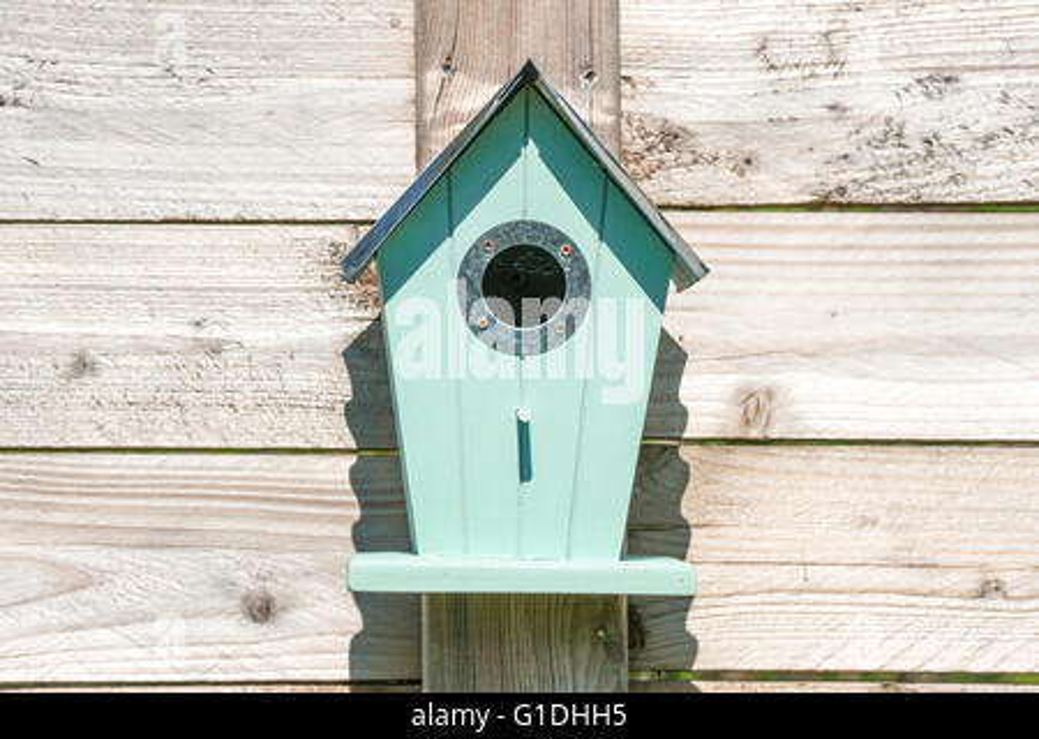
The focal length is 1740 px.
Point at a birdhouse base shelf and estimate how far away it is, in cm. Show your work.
Pixel: (520, 576)
Edge pixels: (349, 571), (691, 576)
Apparent size = √((691 − 349)² + (576 − 571)²) = 342 px
True size ≈ 14.7 cm
Depth = focal length × true size / apparent size = 1740 × 14.7 / 342 = 74.8 cm
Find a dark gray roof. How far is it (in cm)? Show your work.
Pixel: (467, 137)
Edge pixels: (416, 178), (643, 192)
Apparent size = √((643 − 416)² + (192 − 178)²) = 227 px
True size ≈ 10.0 cm
Depth = focal length × true size / apparent size = 1740 × 10.0 / 227 = 76.7 cm
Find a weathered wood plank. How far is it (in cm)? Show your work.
Pixel: (525, 643)
Edge pixels: (423, 643), (626, 645)
Apparent size = √((626 − 423)² + (645 − 643)²) = 203 px
True size ≈ 9.8 cm
Depth = focal length × true size / apparent size = 1740 × 9.8 / 203 = 84.0 cm
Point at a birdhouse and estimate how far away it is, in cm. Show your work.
Pixel: (522, 354)
Edge pixels: (513, 590), (527, 63)
Apparent size = √((527 − 513)² + (590 − 63)²) = 527 px
True size ≈ 23.3 cm
Depth = focal length × true size / apparent size = 1740 × 23.3 / 527 = 76.9 cm
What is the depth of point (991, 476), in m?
0.88
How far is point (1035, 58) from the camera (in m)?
0.89
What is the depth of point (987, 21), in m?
0.90
